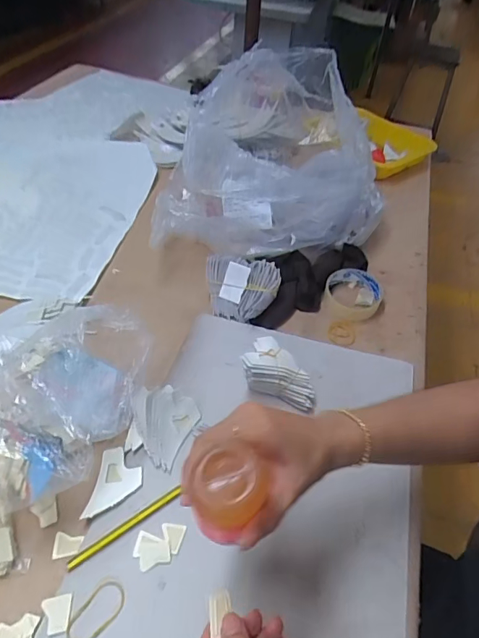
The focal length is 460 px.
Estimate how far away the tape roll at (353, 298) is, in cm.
68.0
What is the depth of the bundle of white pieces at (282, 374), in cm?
55.9
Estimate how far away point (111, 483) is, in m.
0.469
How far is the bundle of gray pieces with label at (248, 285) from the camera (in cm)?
65.2
